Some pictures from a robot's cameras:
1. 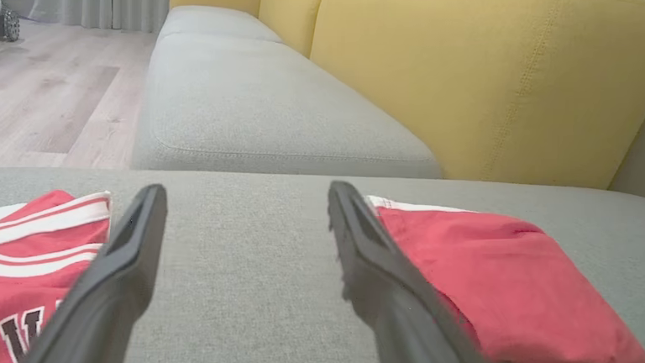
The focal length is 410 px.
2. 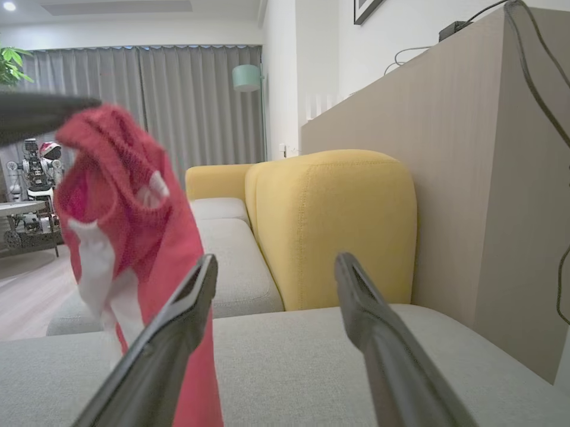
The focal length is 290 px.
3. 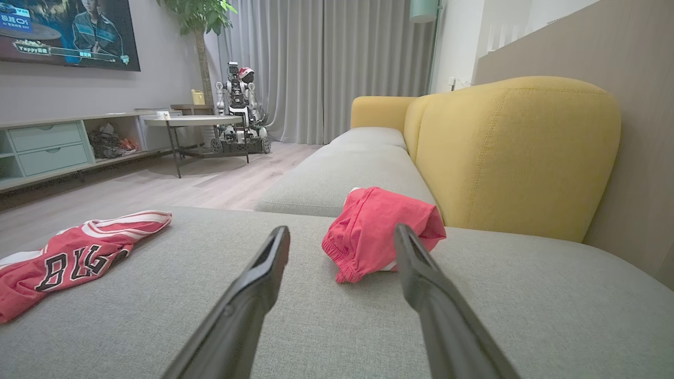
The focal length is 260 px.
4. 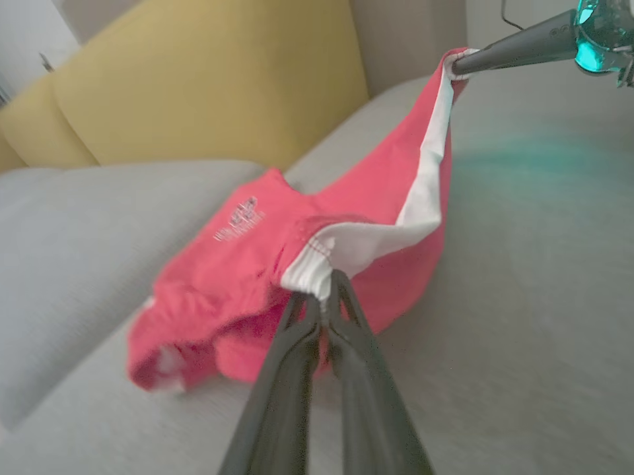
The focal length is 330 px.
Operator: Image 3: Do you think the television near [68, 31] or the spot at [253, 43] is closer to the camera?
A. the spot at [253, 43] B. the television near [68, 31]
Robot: B.
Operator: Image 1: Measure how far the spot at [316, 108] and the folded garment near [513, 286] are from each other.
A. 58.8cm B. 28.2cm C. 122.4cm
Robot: A.
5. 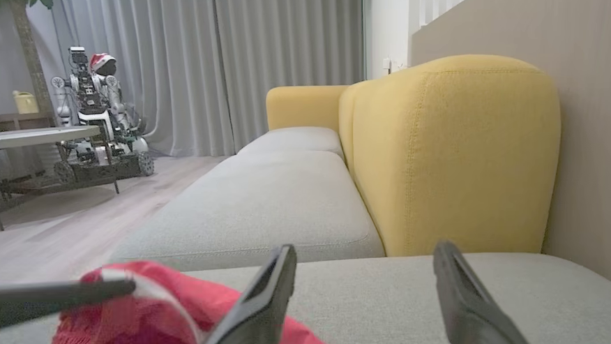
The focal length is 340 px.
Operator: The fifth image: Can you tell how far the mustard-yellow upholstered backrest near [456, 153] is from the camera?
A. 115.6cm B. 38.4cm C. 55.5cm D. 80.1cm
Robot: C.
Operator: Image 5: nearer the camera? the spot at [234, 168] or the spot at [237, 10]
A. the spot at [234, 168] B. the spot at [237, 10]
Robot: A.
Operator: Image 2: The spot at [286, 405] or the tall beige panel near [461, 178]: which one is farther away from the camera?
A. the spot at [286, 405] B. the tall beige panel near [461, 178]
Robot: B.
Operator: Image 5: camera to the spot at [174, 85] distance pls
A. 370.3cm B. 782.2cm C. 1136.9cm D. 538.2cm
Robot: A.
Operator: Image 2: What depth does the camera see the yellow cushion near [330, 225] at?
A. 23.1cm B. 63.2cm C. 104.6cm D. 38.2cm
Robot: B.
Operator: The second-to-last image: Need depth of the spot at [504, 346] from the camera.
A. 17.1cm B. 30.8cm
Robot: A.
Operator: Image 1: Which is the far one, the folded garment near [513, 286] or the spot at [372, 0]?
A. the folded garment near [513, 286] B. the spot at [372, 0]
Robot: B.
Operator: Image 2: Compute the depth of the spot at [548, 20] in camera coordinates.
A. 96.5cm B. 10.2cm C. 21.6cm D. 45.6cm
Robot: D.
